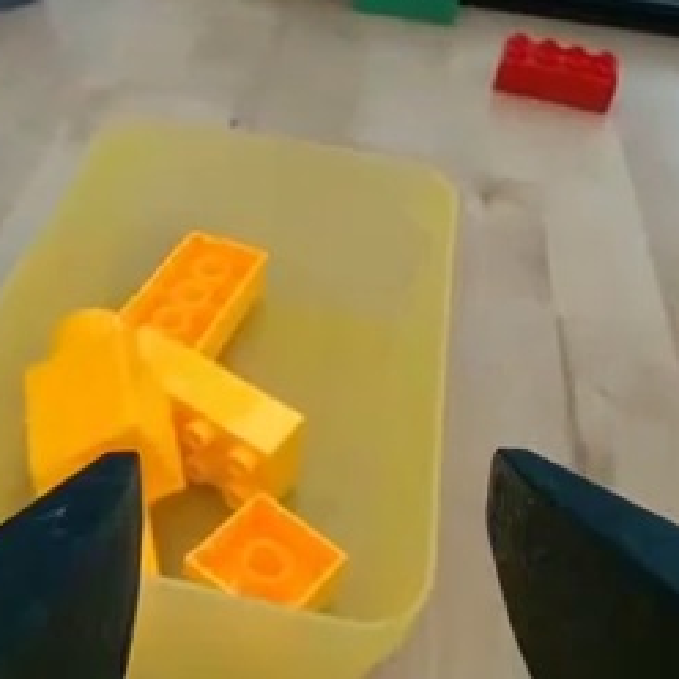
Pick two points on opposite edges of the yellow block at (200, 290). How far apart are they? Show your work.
Physical size ≈ 3.7 cm
Edge pixels: (161, 265), (242, 317)
Size in pixels = √((242 - 161)² + (317 - 265)²) = 96 px
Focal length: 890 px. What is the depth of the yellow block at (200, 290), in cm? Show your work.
Distance from the camera = focal length × physical size / size in pixels = 890 × 3.7 / 96 = 34.3 cm
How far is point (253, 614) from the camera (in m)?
0.19
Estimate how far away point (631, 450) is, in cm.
30.6
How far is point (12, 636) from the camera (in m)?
0.06
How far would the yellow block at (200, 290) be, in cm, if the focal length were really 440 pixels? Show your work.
Distance from the camera = focal length × physical size / size in pixels = 440 × 3.7 / 96 = 17.0 cm
